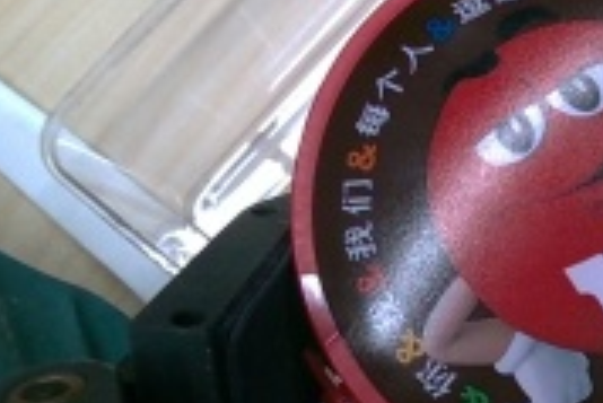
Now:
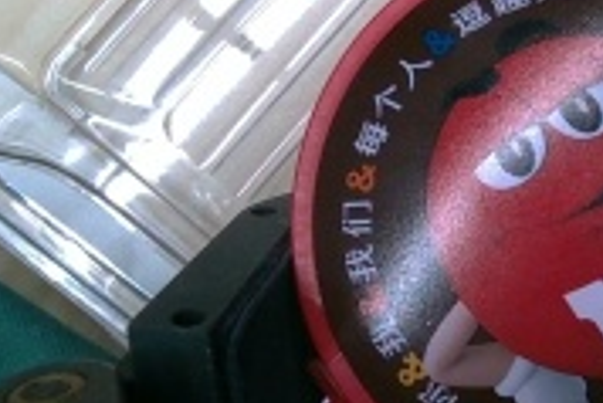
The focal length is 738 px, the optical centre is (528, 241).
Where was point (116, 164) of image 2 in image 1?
hidden
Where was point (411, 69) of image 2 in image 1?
moved
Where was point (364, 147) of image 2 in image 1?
moved
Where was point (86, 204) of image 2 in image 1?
hidden
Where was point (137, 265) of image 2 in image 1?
hidden
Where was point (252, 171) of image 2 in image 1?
hidden
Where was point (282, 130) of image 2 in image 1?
hidden
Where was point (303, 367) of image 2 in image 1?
on the gripper
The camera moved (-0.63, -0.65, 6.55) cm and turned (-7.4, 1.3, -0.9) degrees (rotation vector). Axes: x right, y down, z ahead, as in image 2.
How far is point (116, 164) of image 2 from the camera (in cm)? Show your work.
Match in image 1: hidden, so can't triangulate
Depth ≈ 16.2 cm
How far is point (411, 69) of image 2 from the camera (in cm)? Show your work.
Match in image 1: it moved, so can't triangulate
Depth ≈ 8.2 cm
